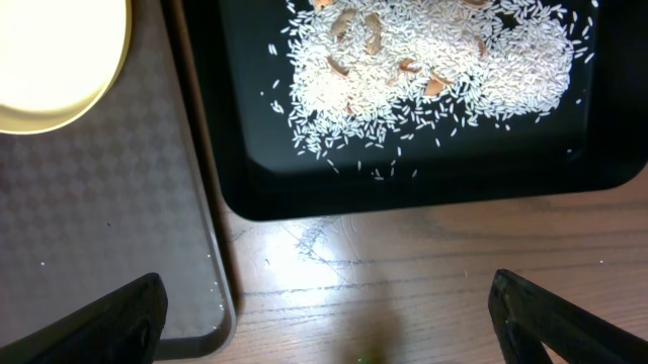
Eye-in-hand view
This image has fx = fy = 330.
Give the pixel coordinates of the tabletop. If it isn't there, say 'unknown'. column 385, row 264
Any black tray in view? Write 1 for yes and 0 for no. 1
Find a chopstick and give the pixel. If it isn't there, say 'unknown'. unknown
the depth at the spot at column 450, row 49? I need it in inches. 8.7
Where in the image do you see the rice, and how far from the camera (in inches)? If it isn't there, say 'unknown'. column 425, row 61, 8.9 inches
